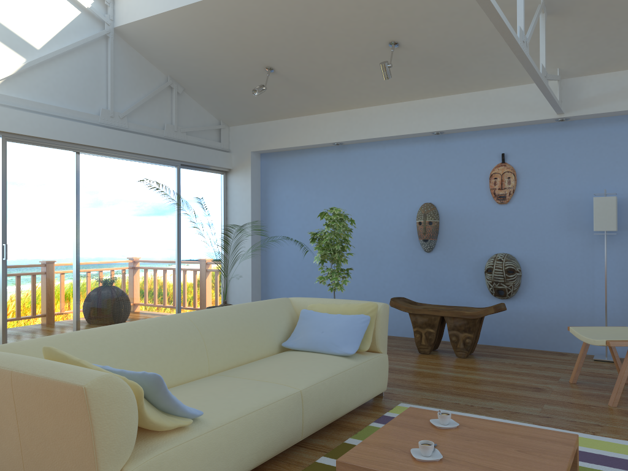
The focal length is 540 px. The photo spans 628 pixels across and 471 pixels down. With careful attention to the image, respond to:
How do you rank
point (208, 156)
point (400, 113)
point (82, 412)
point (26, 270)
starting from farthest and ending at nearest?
point (208, 156) > point (400, 113) > point (26, 270) > point (82, 412)

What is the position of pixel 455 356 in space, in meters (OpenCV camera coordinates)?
(1.30, 1.12, 5.02)

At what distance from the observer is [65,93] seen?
202 inches

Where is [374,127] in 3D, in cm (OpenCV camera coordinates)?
(67, -119, 599)

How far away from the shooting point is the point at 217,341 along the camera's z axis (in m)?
3.18

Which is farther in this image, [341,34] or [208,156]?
[208,156]

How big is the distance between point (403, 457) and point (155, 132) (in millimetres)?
4804

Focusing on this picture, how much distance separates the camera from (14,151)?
468 cm

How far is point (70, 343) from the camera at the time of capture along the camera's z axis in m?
2.49

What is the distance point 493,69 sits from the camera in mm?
5060

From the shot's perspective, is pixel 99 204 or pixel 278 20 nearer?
pixel 278 20

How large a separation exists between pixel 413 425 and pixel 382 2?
3.45 meters

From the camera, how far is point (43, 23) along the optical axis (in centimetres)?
495

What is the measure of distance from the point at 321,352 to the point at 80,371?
1.84m

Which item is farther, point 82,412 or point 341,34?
point 341,34

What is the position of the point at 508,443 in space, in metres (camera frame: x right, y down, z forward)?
(0.83, 0.89, 2.34)

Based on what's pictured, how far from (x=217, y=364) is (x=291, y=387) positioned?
562mm

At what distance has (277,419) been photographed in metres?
2.54

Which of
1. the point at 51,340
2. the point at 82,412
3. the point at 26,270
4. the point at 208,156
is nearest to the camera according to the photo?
the point at 82,412

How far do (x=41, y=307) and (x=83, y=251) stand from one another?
65cm

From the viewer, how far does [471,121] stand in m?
5.44

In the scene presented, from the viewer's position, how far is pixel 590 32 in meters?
4.42

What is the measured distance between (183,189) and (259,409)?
14.5 ft
